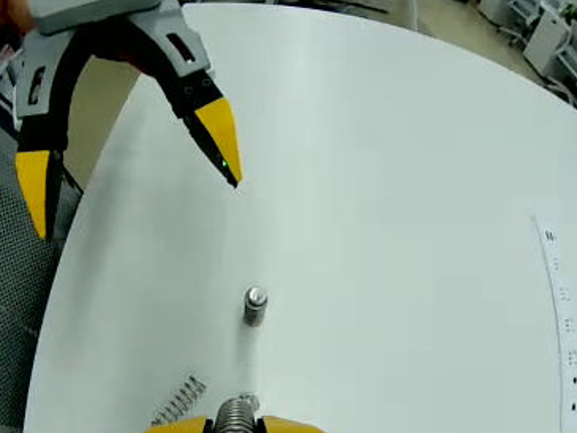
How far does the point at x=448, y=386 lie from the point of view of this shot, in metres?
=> 0.252 m
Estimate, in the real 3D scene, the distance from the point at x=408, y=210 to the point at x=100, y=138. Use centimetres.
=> 144.2 cm
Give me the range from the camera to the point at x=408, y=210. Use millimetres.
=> 348 mm
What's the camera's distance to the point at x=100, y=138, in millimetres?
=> 1336 mm
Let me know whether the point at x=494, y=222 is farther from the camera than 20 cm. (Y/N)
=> Y
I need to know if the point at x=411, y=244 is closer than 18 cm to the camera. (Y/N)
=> N
